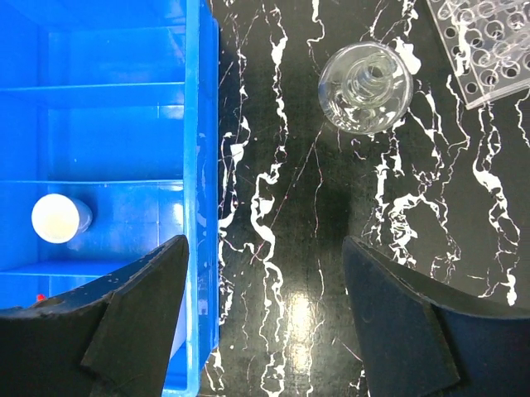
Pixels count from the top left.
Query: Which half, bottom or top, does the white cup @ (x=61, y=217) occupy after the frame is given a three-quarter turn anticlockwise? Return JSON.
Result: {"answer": "top"}
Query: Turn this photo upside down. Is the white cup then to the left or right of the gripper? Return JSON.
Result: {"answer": "right"}
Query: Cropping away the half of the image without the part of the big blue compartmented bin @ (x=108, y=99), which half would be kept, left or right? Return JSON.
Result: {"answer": "left"}
